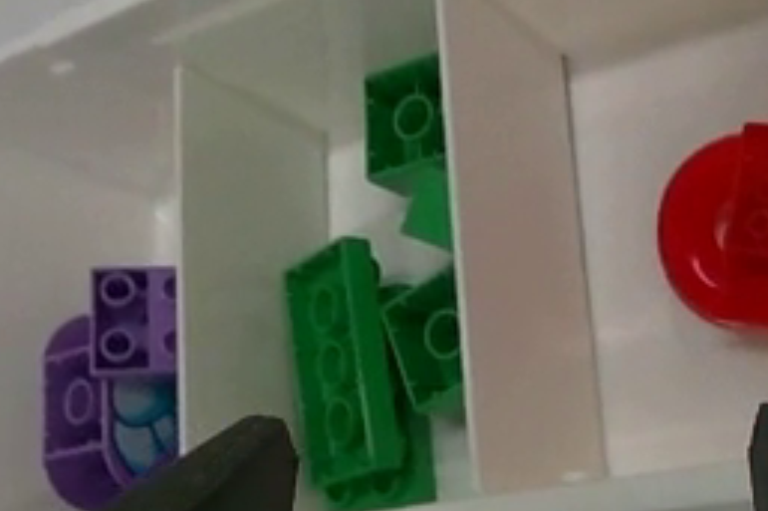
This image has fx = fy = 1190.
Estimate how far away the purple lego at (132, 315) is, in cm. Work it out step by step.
True span ≈ 3.1 cm
Endpoints: (132, 267), (132, 375)
Apparent span = 375 − 267 = 108 px
Distance from the camera = focal length × true span / apparent span = 1190 × 3.1 / 108 = 34.2 cm
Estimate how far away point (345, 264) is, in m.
0.32
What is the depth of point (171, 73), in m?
0.32
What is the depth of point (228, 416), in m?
0.31
